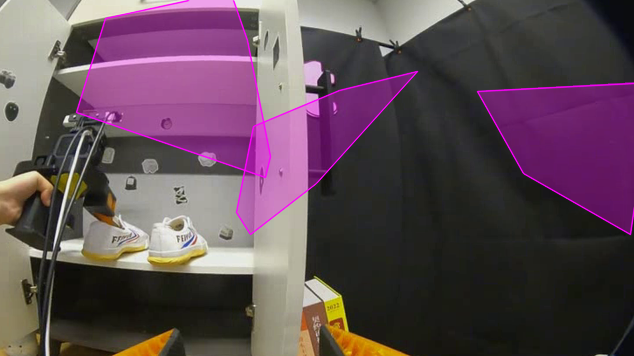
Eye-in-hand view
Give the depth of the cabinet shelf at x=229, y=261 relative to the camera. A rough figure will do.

19 in

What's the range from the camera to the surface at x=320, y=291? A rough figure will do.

22 in

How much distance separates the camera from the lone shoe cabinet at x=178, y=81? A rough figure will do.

23 in

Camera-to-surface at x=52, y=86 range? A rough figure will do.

15 in

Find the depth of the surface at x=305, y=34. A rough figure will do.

42 in

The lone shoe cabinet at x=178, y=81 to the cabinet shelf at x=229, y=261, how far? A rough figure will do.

19 in

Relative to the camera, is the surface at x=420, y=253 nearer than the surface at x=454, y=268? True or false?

False

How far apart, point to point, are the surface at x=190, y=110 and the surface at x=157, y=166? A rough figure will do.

8 in

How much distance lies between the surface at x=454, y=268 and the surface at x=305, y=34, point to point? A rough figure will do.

45 in

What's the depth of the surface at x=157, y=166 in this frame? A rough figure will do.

27 in

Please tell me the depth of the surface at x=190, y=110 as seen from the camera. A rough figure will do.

29 in

